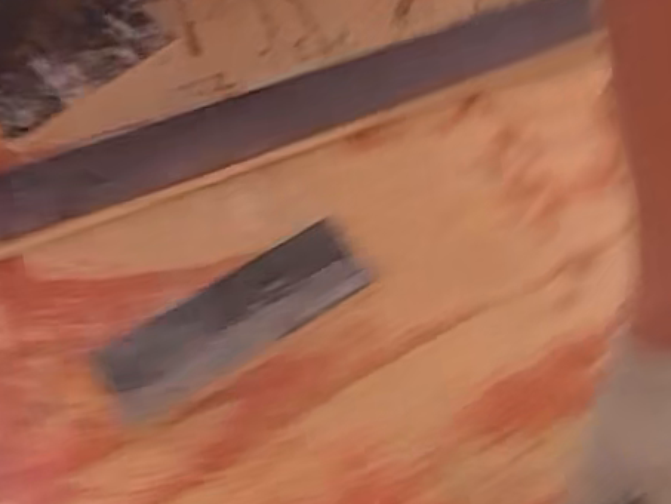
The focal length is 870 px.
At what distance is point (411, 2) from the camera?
28.69 inches

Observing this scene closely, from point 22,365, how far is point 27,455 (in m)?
0.061

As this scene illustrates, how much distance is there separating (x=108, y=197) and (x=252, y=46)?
0.176m

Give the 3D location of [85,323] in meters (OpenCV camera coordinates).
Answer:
(-0.166, 0.048, 0.576)

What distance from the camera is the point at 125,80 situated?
66.9 cm

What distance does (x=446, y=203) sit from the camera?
0.638m

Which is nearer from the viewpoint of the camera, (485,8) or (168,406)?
(168,406)

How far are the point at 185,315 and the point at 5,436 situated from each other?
0.133m

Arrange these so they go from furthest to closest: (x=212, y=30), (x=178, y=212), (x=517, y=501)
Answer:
(x=212, y=30)
(x=178, y=212)
(x=517, y=501)

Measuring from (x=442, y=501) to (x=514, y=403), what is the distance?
0.248 feet

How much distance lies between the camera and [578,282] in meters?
0.589

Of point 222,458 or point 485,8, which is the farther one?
point 485,8

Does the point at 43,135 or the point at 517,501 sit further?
the point at 43,135

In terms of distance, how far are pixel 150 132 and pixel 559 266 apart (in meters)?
0.314

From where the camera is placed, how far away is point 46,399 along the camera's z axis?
21.78 inches

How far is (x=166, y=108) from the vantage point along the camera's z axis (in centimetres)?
66.6

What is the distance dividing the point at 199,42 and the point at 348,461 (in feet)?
1.189

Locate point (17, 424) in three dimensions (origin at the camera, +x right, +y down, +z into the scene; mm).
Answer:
(-199, 108, 544)

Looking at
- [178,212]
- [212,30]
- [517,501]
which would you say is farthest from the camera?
[212,30]

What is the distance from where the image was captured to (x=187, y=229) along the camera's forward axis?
606 mm

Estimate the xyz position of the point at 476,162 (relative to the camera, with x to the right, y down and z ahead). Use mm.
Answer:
(105, -67, 650)

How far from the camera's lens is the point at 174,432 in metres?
0.543

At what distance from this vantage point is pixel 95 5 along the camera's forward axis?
68.9cm
